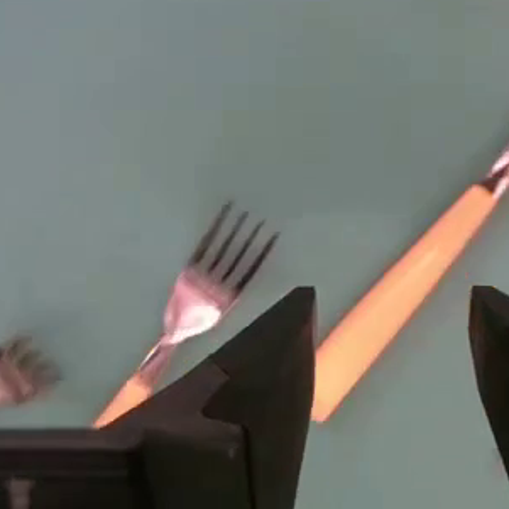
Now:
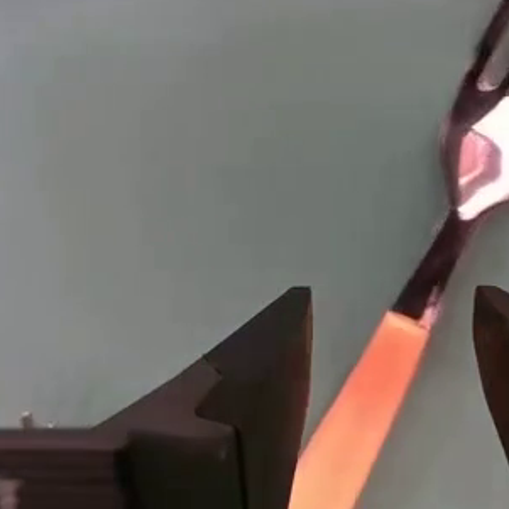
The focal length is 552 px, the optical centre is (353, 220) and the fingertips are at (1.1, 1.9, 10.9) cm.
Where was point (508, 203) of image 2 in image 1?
out of view
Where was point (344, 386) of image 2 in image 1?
[424, 234]
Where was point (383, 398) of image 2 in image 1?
[451, 239]
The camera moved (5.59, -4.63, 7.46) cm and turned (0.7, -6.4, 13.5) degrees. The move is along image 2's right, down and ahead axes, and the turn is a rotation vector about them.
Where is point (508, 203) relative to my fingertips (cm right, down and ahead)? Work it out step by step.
Same point in image 1: out of view, so can't triangulate
Depth by eye ≈ 12.6 cm
Right of the camera = (x − centre x) × depth / focal length = (508 − 353) × 12.6 / 552 = 3.5 cm
Down from the camera = (y − centre y) × depth / focal length = (203 − 220) × 12.6 / 552 = -0.4 cm
From the fingertips = (right, down, depth) − fingertips = (3.5, -0.4, 12.6) − (1.1, 1.9, 10.9) = (2.4, -2.3, 1.7) cm
If I closed now, would that point be between the fingertips? no
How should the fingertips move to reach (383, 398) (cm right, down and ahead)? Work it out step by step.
Same point in image 1: (451, 239)
Lens distortion: small
Corrected for the turn = (451, 239) rotated by (-0.7, 6.4, -13.5) degrees = (518, 215)
Disparity in y = 215 − 398 = -183 px
Pixels from centre = 215 − 220 = -5 px
Depth = (focal length × move down − pixels from centre × move ahead) / disparity = (552 × (-4.63) − (-5) × 7.46) / (-183) = (-2555.76 − (-37.3)) / (-183) = -2518.46 / (-183) = 13.8 cm
Right of the camera = (x − centre x) × depth / focal length = (383 − 353) × 13.8 / 552 = 0.8 cm
Down from the camera = (y − centre y) × depth / focal length = (398 − 220) × 13.8 / 552 = 4.5 cm
From the fingertips = (right, down, depth) − fingertips = (0.8, 4.5, 13.8) − (1.1, 1.9, 10.9) = (-0.3, 2.6, 2.9) cm
If I closed now, would that point be between the fingertips? no
